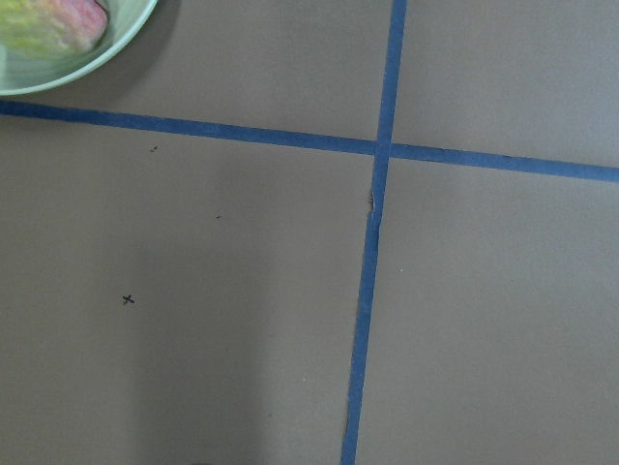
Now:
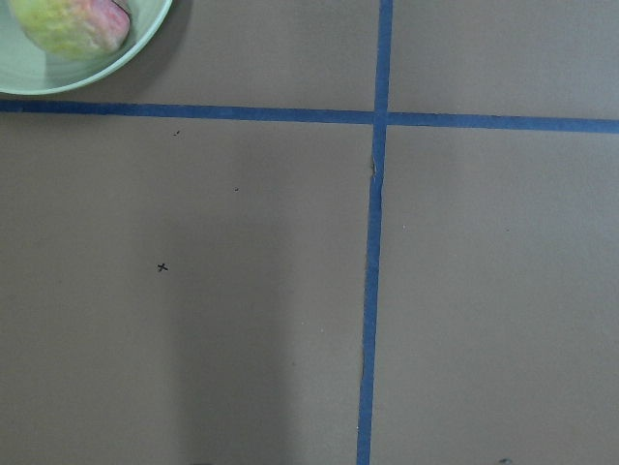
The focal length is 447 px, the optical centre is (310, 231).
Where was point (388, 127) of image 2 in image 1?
[390, 160]
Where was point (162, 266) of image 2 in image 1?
[127, 298]
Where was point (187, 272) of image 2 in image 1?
[156, 306]
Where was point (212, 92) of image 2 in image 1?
[197, 106]
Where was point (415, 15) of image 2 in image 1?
[428, 39]
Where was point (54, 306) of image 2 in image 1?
[0, 336]
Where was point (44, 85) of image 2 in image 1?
[3, 85]
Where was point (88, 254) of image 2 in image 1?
[43, 279]
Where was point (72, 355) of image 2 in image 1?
[17, 392]
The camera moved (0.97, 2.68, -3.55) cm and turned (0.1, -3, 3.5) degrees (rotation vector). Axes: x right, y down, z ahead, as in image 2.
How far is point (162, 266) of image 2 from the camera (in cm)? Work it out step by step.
In image 1: (127, 298)
Lens distortion: small
Corrected for the turn = (127, 298) rotated by (-0.1, 3, -3.5) degrees = (158, 308)
Parallax in y = 308 - 266 = 42 px
Pixels from centre = 308 - 231 = 77 px
Depth = (focal length · move down - pixels from centre · move ahead) / parallax = (447 · 2.68 - 77 · (-3.55)) / 42 = (1197.96 - (-273.35)) / 42 = 1471.31 / 42 = 35.0 cm
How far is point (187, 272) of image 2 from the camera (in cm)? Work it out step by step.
In image 1: (156, 306)
Lens distortion: small
Corrected for the turn = (156, 306) rotated by (-0.1, 3, -3.5) degrees = (186, 314)
Parallax in y = 314 - 272 = 42 px
Pixels from centre = 314 - 231 = 83 px
Depth = (focal length · move down - pixels from centre · move ahead) / parallax = (447 · 2.68 - 83 · (-3.55)) / 42 = (1197.96 - (-294.65)) / 42 = 1492.61 / 42 = 35.5 cm
